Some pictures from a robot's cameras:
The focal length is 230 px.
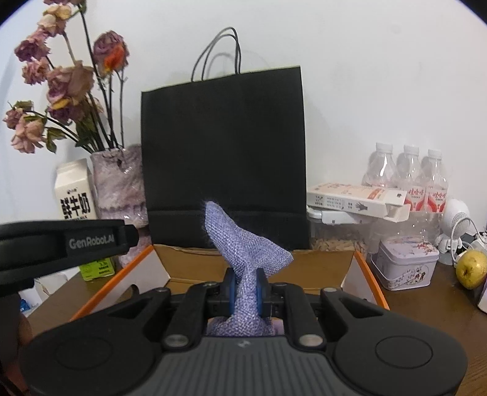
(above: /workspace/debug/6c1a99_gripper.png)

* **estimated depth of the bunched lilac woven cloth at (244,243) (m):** 0.140
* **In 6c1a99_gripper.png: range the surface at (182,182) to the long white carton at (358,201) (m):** 0.250
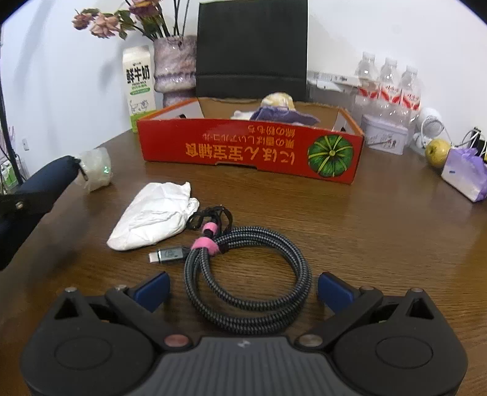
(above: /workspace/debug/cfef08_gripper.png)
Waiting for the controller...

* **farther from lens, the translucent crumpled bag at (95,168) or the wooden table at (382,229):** translucent crumpled bag
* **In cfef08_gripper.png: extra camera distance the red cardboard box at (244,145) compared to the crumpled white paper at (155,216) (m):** 0.092
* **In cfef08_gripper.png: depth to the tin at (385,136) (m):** 0.410
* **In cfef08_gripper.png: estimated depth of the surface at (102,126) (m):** 0.742
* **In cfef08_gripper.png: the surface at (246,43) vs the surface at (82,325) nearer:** surface at (82,325)
